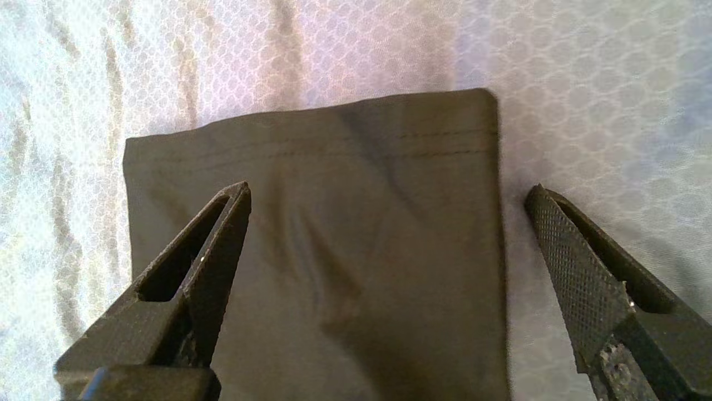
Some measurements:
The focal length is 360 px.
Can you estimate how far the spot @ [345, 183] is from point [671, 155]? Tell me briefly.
~9.6 centimeters
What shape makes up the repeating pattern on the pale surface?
The pattern is made of small hexagons, like a honeycomb.
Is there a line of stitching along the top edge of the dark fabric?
Yes, a stitched seam runs along its top edge.
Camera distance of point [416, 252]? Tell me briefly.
12.2 centimeters, roughly.
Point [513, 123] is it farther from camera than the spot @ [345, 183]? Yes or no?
No
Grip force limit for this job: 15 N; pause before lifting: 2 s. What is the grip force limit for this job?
The grip force limit is 15 N.
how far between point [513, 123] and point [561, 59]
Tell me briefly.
About 2.2 centimeters apart.
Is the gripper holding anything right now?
No, its jaws are open on either side of the dark fabric and don't appear to be gripping anything.
